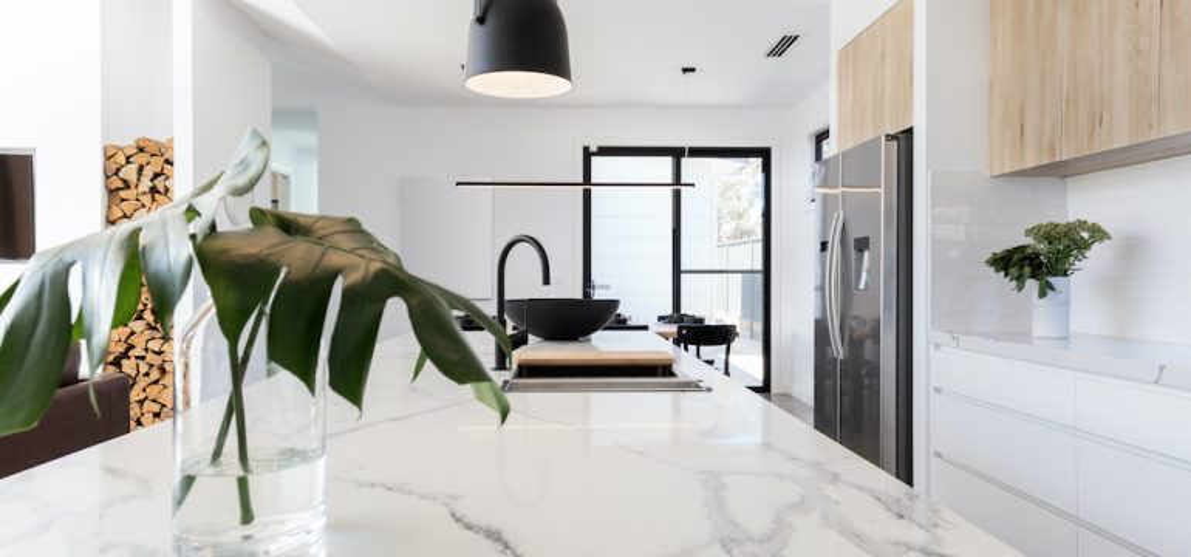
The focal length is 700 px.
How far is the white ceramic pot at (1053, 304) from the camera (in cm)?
259.2
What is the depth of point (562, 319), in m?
2.121
